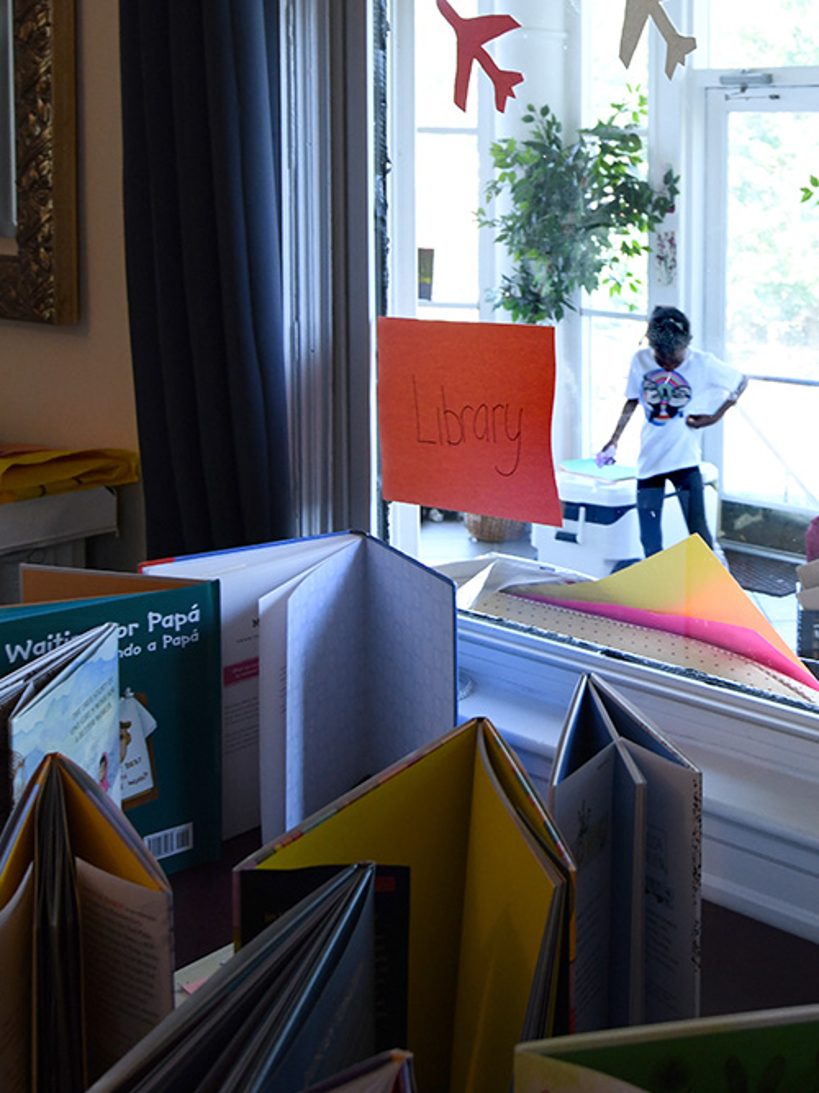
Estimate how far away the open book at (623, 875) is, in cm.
93.8
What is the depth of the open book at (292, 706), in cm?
137.5
